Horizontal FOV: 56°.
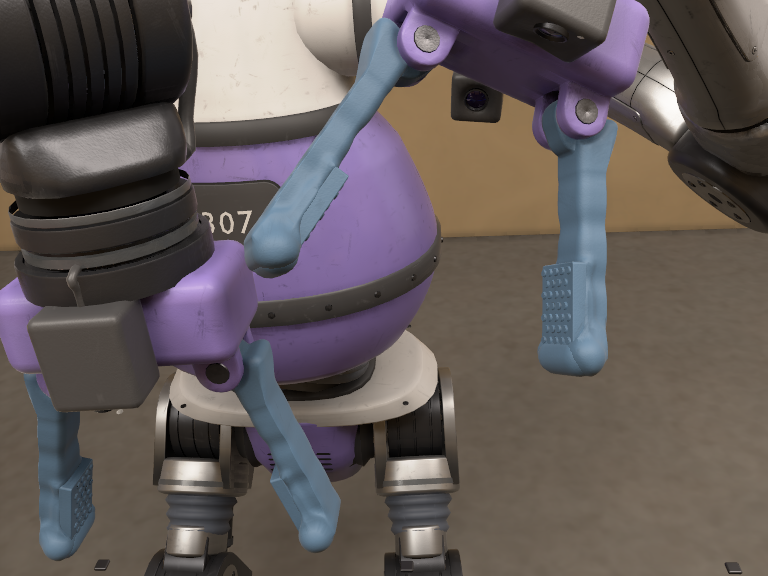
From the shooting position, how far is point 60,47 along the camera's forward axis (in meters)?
0.213

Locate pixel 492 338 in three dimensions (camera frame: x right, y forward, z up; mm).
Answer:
(340, 2288, -158)

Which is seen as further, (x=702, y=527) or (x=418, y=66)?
(x=702, y=527)

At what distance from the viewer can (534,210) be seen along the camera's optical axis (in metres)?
2.914

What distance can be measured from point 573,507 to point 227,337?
153.8 centimetres

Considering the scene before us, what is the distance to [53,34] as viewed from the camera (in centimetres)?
21.0

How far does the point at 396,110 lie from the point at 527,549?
174.3 cm

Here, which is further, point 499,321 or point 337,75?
point 499,321

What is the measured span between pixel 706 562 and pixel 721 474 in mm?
283

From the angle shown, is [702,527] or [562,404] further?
[562,404]

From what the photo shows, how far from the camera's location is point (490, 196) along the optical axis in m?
2.897

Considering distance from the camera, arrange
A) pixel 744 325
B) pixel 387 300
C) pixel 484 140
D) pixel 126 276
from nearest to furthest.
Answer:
pixel 126 276 < pixel 387 300 < pixel 744 325 < pixel 484 140

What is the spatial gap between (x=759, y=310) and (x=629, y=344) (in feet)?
1.603

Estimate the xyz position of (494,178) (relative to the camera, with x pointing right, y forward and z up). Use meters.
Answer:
(0.433, 2.861, 0.429)

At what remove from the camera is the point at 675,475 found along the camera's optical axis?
1711 millimetres

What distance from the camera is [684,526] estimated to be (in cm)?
157.4

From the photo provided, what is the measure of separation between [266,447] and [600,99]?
88.3 cm

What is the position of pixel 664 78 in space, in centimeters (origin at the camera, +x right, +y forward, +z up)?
(21.1, 55.0, 15.8)

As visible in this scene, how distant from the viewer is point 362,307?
790mm

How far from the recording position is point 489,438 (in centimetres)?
186.7

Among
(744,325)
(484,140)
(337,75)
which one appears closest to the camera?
(337,75)

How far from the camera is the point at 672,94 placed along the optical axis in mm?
545

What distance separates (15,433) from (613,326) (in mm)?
1787
